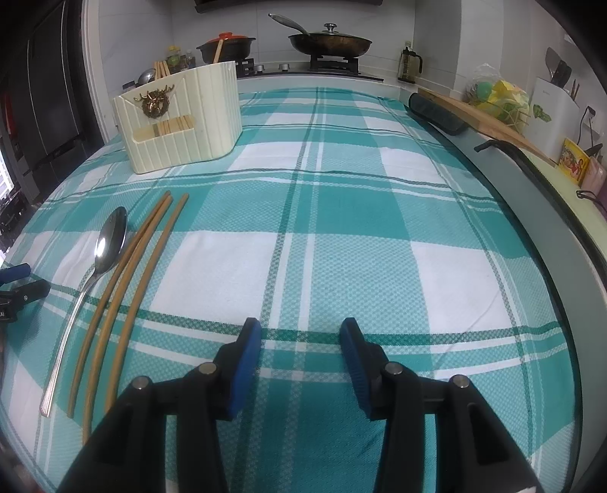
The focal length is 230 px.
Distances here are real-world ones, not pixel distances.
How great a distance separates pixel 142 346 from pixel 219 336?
0.171ft

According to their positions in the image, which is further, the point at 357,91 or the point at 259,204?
the point at 357,91

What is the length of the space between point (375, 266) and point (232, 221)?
11.4 centimetres

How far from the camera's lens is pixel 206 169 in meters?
0.243

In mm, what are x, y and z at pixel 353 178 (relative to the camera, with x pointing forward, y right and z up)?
(219, 54, 84)

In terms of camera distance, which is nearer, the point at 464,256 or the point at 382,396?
the point at 382,396

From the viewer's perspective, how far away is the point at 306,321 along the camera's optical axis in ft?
0.411

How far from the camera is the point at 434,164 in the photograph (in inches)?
9.95

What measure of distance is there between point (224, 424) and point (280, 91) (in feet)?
2.352

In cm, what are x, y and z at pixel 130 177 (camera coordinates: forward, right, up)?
(25.4, -24.3, 12.3)

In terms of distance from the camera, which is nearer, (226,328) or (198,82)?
(226,328)

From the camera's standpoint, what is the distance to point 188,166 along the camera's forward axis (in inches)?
9.90

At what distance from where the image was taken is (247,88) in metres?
0.532

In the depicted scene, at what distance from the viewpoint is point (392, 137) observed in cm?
30.6

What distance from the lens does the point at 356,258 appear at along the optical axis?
15.2cm

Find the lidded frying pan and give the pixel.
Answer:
(328, 42)

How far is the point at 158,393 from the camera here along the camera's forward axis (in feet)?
0.207

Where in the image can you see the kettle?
(412, 65)

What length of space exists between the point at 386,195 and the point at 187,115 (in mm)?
235
